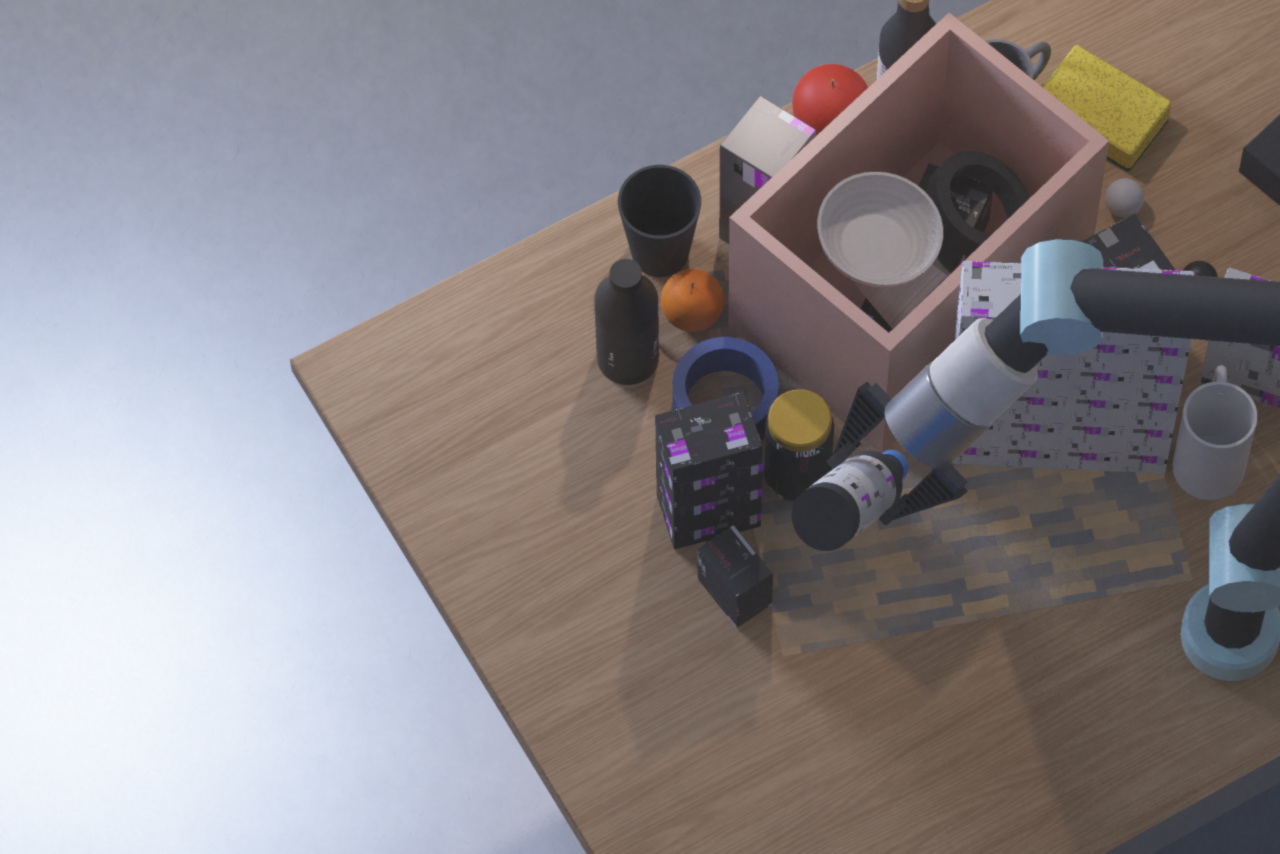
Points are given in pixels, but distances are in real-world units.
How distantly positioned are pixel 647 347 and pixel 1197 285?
2.321ft

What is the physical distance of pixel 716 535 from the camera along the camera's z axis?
15.305ft

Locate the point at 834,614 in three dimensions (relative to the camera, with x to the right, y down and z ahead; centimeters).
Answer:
(18.2, 17.5, 463.7)

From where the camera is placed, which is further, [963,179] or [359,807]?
[359,807]

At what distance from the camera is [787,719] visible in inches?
180.78

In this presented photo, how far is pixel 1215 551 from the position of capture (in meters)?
4.45

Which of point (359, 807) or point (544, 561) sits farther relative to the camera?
point (359, 807)

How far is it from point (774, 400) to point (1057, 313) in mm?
531

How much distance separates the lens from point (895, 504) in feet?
14.29

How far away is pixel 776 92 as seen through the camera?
5.96 metres

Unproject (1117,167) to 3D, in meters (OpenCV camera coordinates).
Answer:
(0.465, -0.253, 4.840)

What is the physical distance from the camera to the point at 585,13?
601.5 centimetres

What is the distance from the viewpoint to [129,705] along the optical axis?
5628 mm

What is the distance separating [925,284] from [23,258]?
5.250 ft

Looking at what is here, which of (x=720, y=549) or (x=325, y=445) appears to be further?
(x=325, y=445)

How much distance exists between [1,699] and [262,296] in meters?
0.58

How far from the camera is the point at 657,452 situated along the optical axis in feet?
15.07
